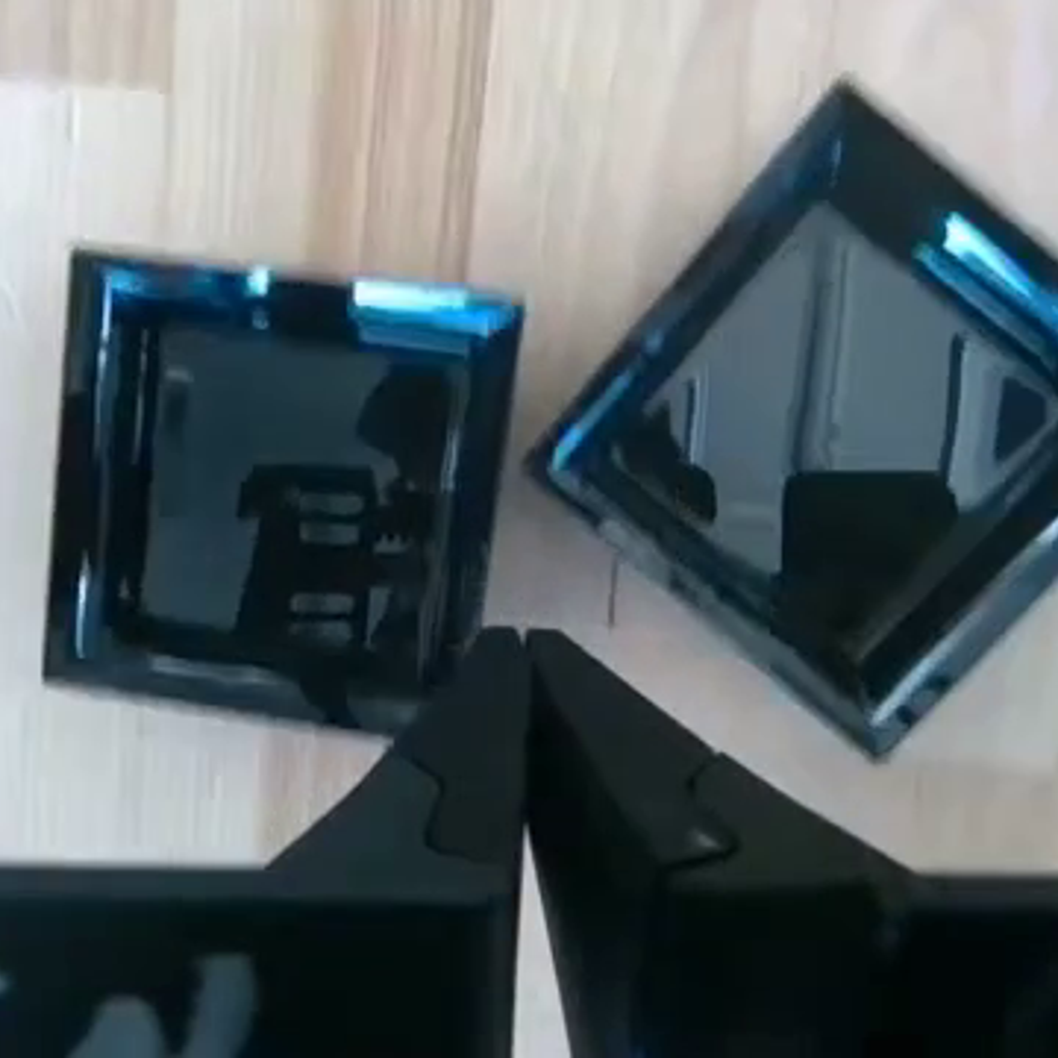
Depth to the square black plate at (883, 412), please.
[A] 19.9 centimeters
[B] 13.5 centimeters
[B] 13.5 centimeters
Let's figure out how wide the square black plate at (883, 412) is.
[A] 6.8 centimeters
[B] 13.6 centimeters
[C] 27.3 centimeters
[A] 6.8 centimeters
